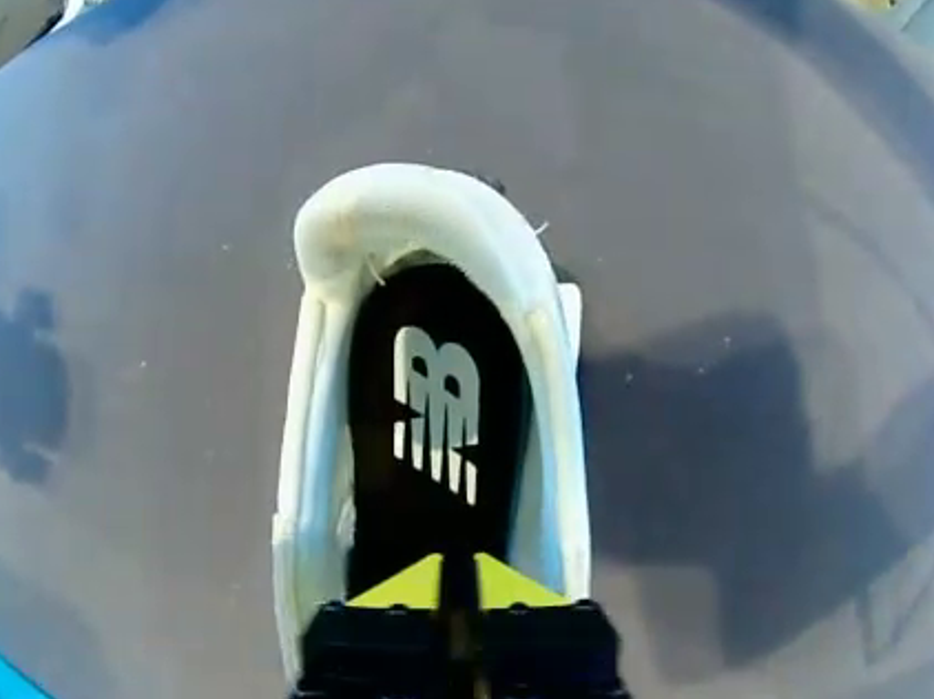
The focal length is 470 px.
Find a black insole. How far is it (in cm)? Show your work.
Position in the image: (437, 394)
Opposite edges: (350, 430), (521, 430)
Size in pixels = 521 - 350 = 171 px
True size ≈ 4.6 cm
Distance from the camera = focal length × true size / size in pixels = 470 × 4.6 / 171 = 12.6 cm
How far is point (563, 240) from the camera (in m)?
0.19
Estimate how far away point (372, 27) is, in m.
0.19
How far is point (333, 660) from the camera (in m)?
0.07
